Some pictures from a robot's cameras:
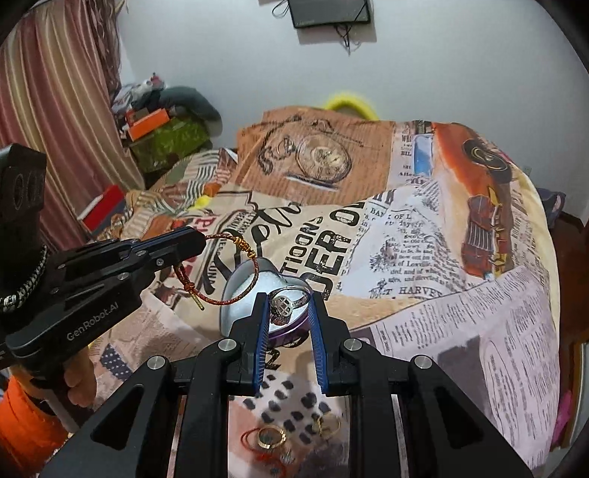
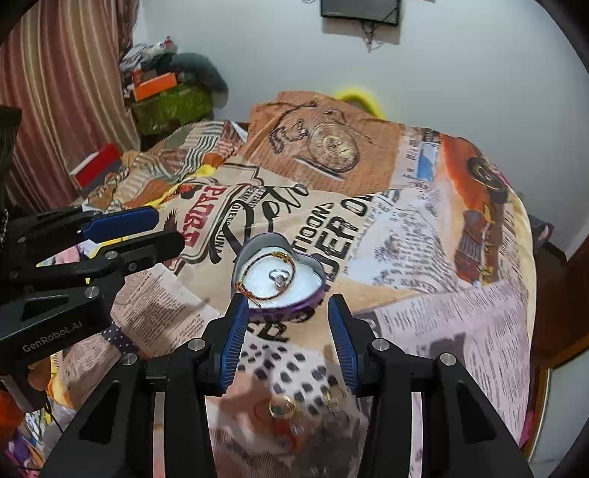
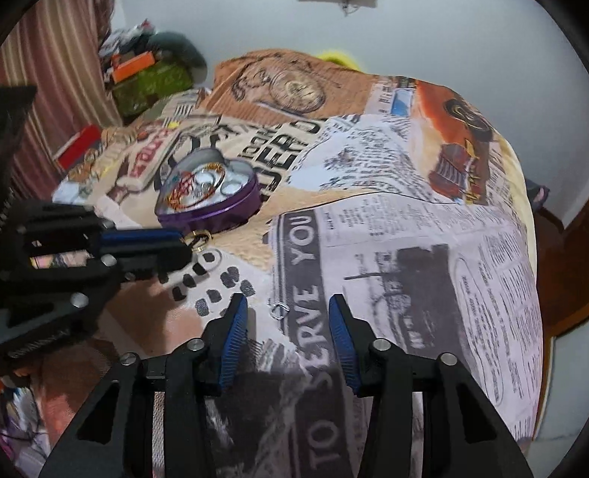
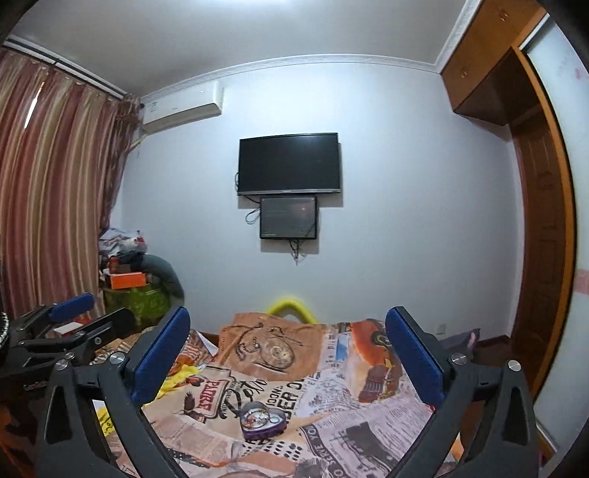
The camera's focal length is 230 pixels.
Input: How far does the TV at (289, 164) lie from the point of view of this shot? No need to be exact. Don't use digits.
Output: sixty-one inches
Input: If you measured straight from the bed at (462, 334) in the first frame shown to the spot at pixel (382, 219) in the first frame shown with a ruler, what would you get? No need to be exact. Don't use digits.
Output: eight inches
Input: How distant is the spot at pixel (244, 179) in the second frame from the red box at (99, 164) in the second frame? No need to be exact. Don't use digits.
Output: thirty-six inches
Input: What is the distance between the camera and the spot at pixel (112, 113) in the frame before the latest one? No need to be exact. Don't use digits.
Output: forty-four inches
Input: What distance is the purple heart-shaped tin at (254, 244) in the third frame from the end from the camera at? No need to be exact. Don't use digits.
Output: eleven inches
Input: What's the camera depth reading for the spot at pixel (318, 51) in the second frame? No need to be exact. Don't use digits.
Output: thirty-eight inches
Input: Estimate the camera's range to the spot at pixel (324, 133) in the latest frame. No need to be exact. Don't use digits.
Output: sixty inches
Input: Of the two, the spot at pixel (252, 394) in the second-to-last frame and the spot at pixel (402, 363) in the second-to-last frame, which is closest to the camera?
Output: the spot at pixel (402, 363) in the second-to-last frame
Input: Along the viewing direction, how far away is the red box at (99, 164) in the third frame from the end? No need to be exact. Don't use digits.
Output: thirty-one inches
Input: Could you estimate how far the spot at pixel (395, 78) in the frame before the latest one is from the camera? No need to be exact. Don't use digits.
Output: twenty-one inches
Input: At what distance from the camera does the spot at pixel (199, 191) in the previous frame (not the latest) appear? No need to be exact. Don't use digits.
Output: eight inches
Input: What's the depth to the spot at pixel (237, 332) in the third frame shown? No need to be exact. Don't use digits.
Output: four inches
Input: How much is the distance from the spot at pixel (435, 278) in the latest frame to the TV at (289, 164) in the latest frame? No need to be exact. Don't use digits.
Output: fifty-four inches
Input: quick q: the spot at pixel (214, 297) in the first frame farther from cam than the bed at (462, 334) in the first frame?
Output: yes
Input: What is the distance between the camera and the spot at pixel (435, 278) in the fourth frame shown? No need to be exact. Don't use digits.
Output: fifty-nine inches
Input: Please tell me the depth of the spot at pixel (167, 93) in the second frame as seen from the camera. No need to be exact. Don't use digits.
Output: forty-two inches
